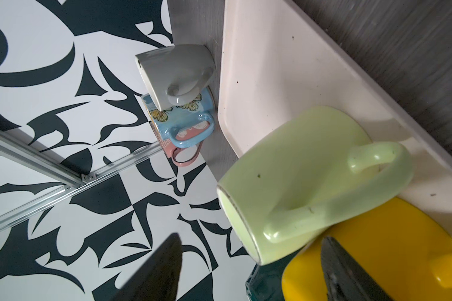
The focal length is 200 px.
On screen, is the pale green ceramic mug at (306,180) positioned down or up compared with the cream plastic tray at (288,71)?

Down

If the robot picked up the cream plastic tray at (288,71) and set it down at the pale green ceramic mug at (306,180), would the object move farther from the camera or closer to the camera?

Closer

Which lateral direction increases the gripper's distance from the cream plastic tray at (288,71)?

Left

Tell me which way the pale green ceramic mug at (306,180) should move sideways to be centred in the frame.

Left

